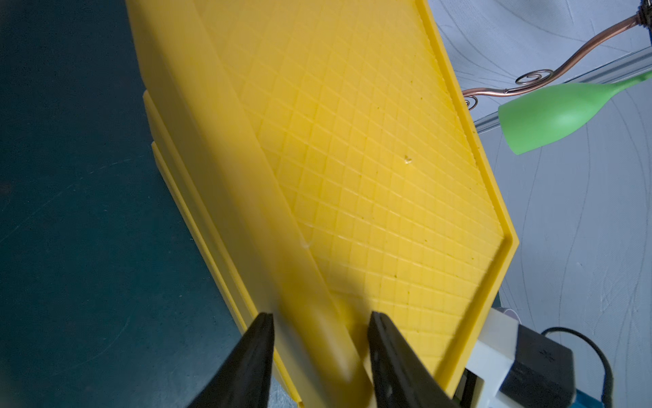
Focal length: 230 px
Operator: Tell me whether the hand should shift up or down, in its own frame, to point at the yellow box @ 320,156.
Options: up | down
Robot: up
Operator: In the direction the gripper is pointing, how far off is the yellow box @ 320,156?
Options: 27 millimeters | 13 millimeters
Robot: 27 millimeters
